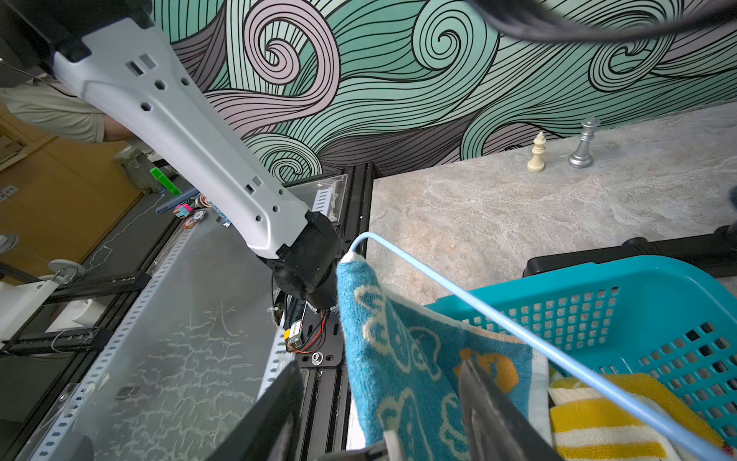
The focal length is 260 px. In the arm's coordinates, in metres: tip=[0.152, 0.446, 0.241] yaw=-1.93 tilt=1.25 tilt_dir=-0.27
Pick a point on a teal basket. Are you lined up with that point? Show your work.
Teal basket: at (599, 287)
Spot straight below the gripper: (433, 455)
Offset right in the image ~ 0.163 m
Offset up in the image ~ 0.093 m
Image right, in the arm's axes = (cos(yaw), sin(yaw)) = (cos(-1.93), sin(-1.93)) = (-0.352, -0.936)
Image up, in the arm's axes = (-sin(yaw), cos(yaw)) = (0.936, -0.352)
Move = offset right * image right + offset up * image up = 0.163 * (-0.352, -0.936) + 0.093 * (0.936, -0.352) = (0.030, -0.185) m
New position = tip + move = (0.152, 0.446) + (0.030, -0.185) = (0.182, 0.261) m
Length of the move = sqrt(0.030**2 + (-0.185)**2) = 0.187 m
Lined up (within 0.02 m)? 0.187 >= 0.02, so no
